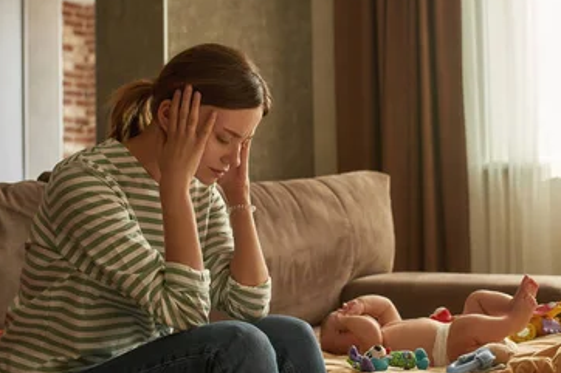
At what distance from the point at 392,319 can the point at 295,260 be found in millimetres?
304

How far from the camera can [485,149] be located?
387 cm

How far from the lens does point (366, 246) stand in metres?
2.77

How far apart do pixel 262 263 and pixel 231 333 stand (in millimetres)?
264

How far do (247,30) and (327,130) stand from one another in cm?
63

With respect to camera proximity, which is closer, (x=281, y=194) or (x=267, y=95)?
(x=267, y=95)

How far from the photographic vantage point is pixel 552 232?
3.64 metres

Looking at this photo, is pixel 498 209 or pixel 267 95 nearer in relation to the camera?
pixel 267 95

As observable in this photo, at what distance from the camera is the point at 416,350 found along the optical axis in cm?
216

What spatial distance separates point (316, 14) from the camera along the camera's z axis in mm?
4543

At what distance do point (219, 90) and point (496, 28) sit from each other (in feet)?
8.40

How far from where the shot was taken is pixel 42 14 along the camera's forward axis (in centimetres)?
650

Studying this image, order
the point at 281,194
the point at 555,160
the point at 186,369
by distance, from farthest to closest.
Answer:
the point at 555,160, the point at 281,194, the point at 186,369

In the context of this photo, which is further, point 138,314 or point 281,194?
point 281,194

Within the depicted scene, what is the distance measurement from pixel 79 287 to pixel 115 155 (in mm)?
235

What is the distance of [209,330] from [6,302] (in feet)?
1.96

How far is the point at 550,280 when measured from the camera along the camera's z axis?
2462 mm

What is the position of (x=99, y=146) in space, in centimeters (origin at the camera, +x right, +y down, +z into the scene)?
(-30, -7, 159)

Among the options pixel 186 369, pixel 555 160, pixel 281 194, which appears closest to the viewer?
pixel 186 369

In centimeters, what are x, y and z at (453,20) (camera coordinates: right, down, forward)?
(73, -70, 390)

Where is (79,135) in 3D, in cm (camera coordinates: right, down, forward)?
(-151, -38, 713)

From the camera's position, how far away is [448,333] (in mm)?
2199

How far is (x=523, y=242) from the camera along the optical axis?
12.1ft
